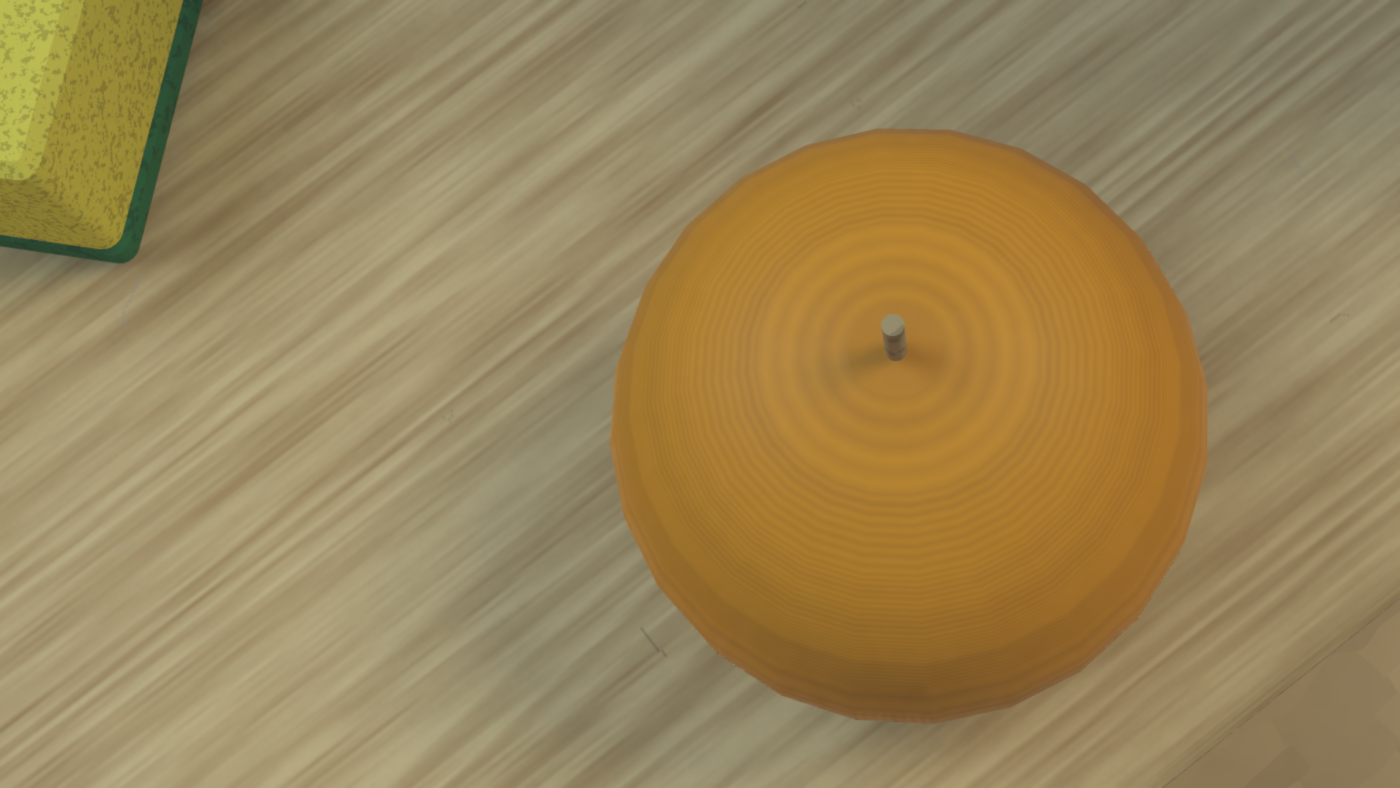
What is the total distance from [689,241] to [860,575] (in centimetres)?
4.9

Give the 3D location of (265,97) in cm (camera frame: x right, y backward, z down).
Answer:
(-6.9, -34.0, -4.7)

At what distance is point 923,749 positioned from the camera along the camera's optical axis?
30.1cm

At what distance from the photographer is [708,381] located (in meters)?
0.25

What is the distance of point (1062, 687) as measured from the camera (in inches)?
11.85

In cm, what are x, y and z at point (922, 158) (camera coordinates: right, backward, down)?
(2.7, -25.9, -2.8)

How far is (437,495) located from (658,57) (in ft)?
0.25

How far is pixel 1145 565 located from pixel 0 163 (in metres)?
0.16

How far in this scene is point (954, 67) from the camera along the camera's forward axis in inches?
12.86

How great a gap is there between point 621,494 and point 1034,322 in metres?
0.06

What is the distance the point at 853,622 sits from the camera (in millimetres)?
248

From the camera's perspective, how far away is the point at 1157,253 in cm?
31.5

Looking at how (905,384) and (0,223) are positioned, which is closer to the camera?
(905,384)

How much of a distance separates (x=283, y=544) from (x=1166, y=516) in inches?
5.30

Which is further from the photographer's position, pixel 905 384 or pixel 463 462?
pixel 463 462

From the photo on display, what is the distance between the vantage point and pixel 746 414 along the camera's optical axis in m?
0.25

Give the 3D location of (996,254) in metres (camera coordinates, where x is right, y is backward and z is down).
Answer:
(0.034, -0.248, -0.016)

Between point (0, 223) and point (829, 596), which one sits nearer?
point (829, 596)

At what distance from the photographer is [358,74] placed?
33.9 centimetres

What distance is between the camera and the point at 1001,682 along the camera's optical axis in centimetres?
25.7

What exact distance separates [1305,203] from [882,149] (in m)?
0.09
